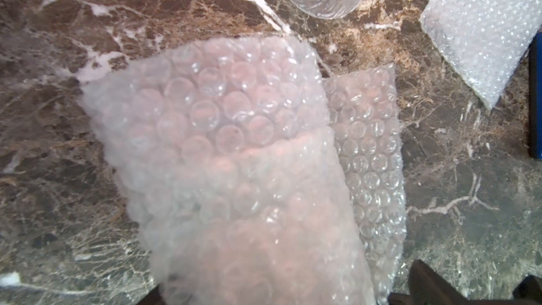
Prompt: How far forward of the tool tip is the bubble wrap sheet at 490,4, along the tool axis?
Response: 219 millimeters

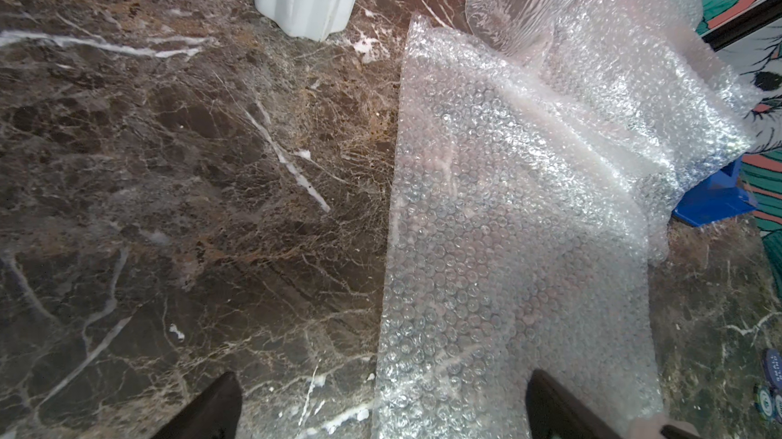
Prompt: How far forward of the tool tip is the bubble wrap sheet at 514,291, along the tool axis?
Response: 147 millimeters

